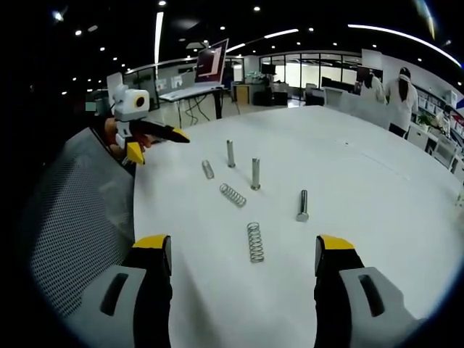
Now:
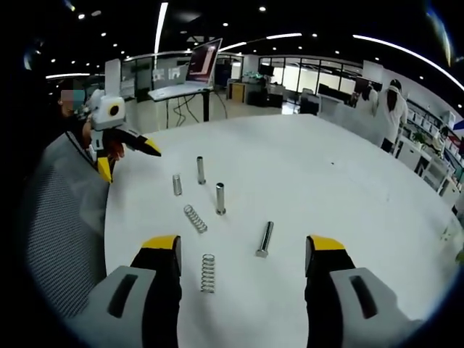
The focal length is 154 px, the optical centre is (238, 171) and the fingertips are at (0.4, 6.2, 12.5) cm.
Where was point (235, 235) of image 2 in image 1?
[274, 205]
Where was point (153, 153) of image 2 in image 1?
[181, 140]
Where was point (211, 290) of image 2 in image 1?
[259, 259]
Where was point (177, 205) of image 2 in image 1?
[212, 186]
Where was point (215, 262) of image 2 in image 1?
[260, 230]
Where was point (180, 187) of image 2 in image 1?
[211, 171]
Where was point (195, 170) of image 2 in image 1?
[224, 154]
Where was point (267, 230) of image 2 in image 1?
[303, 197]
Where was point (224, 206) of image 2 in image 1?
[259, 181]
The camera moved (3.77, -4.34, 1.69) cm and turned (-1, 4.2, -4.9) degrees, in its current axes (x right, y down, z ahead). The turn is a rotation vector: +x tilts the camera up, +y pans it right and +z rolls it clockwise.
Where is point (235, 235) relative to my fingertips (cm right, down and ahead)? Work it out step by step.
Match in image 1: (274, 205)
Lens distortion: too large to triangulate
Depth by eye ~ 21.6 cm
Right of the camera ~ -0.3 cm
Down from the camera ~ 9.6 cm
From the fingertips = (right, down, depth) - fingertips = (-0.3, 9.6, 21.6) - (0.4, 6.2, 12.5) = (-0.7, 3.4, 9.1) cm
Between the fingers? no
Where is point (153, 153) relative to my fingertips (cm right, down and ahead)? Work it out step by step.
Match in image 1: (181, 140)
Lens distortion: significant, but it mostly cancels in the depth
Without the rotation = (181, 140) rotated by (1, -4.2, 4.9) degrees = (171, 131)
Parallax in y = 131 - 153 = -22 px
Pixels from centre = 131 - 171 = -40 px
Depth = (focal length * move down - pixels from centre * move ahead) / parallax = (154 * (-4.34) - (-40) * 1.69) / (-22) = (-668.36 - (-67.6)) / (-22) = -600.76 / (-22) = 27.3 cm
Right of the camera ~ -16.9 cm
Down from the camera ~ -3.6 cm
From the fingertips = (right, down, depth) - fingertips = (-16.9, -3.6, 27.3) - (0.4, 6.2, 12.5) = (-17.3, -9.8, 14.8) cm
Between the fingers? no
